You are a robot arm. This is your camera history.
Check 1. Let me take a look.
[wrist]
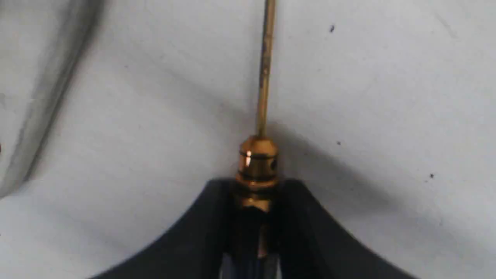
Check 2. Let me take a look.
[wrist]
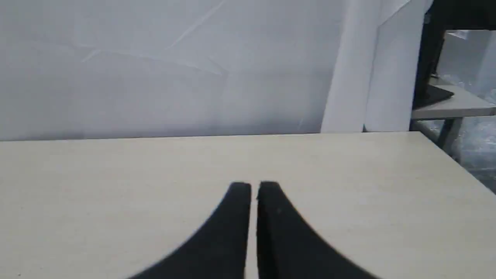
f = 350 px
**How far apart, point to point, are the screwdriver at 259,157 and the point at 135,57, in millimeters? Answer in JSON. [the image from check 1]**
{"answer_mm": 48}

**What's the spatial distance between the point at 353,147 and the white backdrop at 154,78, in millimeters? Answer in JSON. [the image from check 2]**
{"answer_mm": 437}

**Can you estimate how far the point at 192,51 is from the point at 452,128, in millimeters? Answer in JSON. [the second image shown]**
{"answer_mm": 786}

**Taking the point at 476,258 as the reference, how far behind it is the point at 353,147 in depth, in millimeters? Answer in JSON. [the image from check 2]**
{"answer_mm": 271}

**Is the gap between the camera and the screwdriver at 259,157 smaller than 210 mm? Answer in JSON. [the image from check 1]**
{"answer": true}

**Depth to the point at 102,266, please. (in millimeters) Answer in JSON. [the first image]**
{"answer_mm": 128}

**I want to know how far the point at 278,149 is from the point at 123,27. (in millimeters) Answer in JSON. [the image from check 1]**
{"answer_mm": 59}

